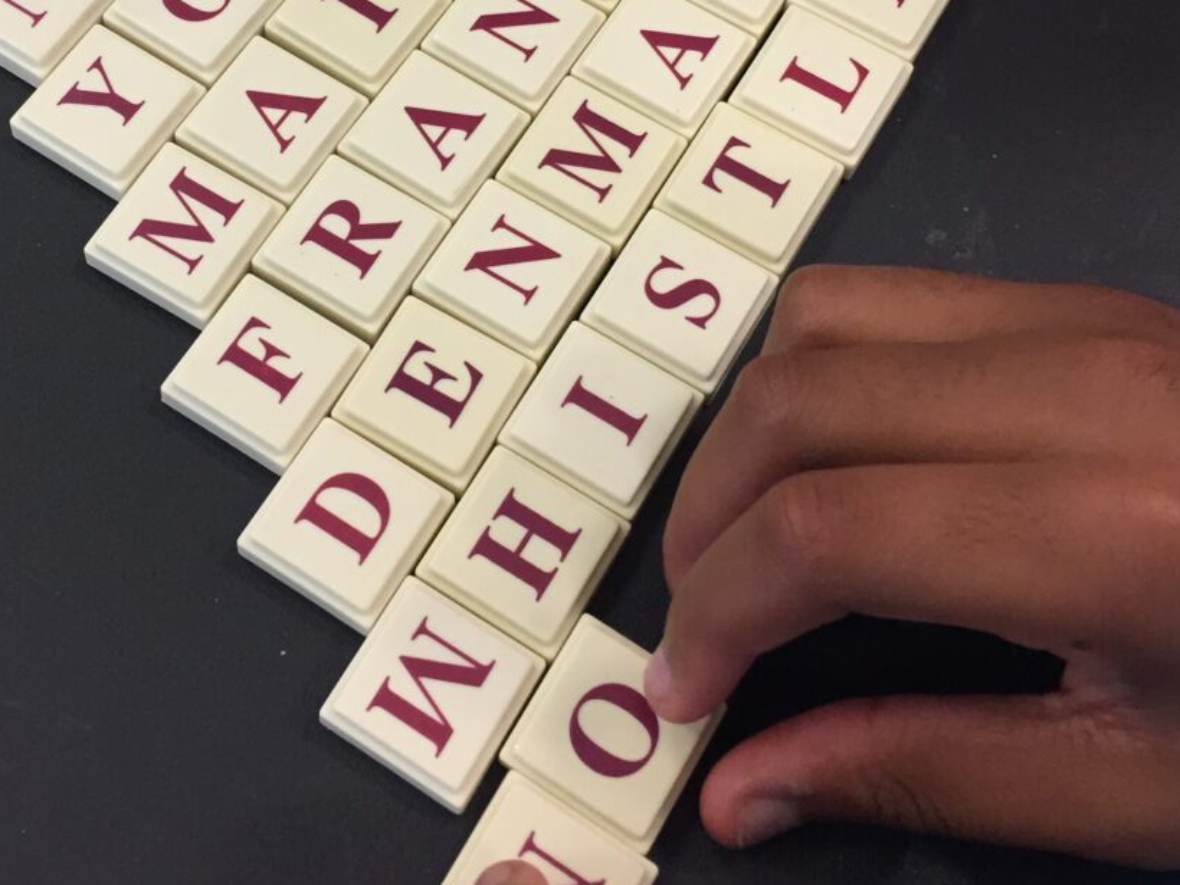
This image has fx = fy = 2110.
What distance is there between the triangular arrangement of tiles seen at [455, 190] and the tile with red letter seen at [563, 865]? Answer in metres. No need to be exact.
roughly 0.10 metres
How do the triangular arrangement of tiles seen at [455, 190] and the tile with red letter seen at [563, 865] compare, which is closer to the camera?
The tile with red letter, by the look of it.
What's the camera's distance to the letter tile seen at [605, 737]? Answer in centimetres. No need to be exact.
Estimated at 27 centimetres.
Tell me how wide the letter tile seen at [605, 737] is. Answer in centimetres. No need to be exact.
Approximately 3 centimetres.
